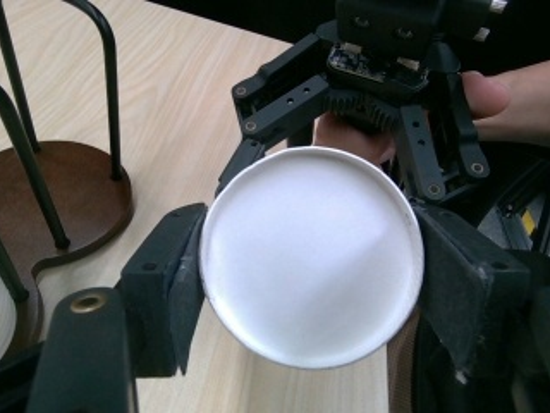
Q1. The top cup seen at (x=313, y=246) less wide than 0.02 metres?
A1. no

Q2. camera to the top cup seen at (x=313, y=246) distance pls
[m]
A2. 0.087

